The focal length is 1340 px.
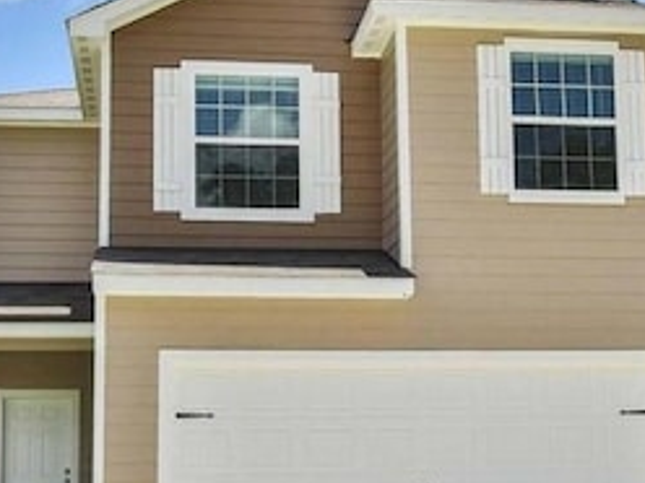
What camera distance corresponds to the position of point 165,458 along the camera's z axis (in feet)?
39.0

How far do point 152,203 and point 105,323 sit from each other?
190 cm

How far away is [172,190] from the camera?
13.5 m

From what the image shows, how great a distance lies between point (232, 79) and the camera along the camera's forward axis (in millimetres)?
13846

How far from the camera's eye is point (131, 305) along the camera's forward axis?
39.3ft

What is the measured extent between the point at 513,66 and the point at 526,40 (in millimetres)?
287

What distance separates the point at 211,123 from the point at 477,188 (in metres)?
2.86

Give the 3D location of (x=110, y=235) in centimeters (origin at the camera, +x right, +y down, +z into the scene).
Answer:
(-211, -6, 1333)

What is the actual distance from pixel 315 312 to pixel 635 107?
381 centimetres

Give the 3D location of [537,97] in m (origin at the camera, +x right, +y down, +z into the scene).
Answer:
(2.09, -1.41, 13.03)

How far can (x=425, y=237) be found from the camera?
12561 mm

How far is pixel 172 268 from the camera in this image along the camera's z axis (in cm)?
1200

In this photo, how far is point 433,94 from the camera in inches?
504

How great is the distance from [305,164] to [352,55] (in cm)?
127

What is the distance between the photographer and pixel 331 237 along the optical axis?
534 inches

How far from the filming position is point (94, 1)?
13.7 m

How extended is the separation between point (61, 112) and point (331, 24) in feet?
12.4

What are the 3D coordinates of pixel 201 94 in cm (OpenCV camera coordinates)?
(-124, -151, 1378)
